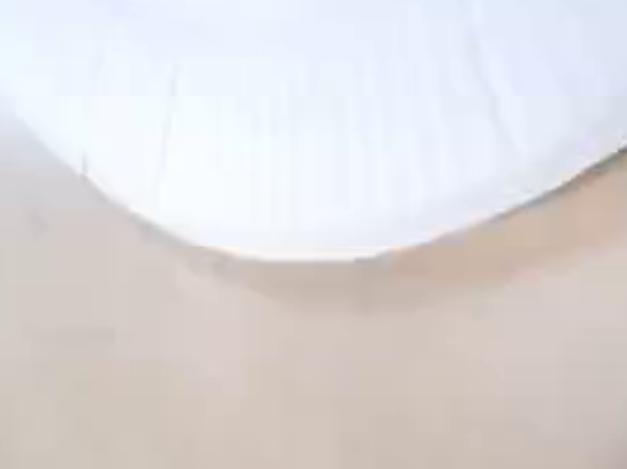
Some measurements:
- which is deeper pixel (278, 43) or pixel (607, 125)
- Pixel (278, 43)
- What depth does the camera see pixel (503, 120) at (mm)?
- Around 94 millimeters
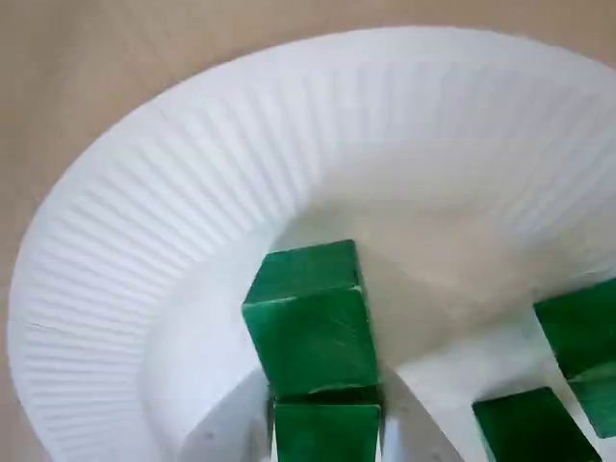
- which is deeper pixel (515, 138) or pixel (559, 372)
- Pixel (559, 372)
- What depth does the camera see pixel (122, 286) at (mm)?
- Around 81 millimeters
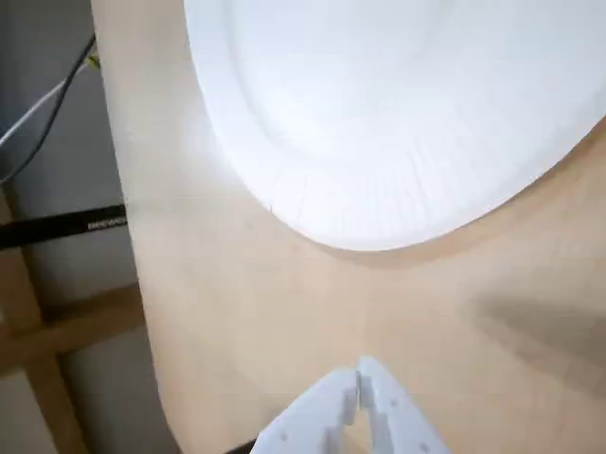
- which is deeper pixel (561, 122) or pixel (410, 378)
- Pixel (410, 378)
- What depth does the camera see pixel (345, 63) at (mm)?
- Around 115 millimeters
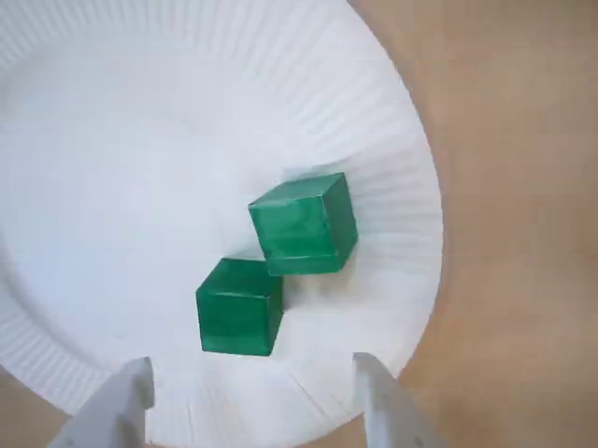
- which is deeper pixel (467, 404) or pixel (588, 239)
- Pixel (467, 404)
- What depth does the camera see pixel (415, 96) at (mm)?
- Around 95 millimeters
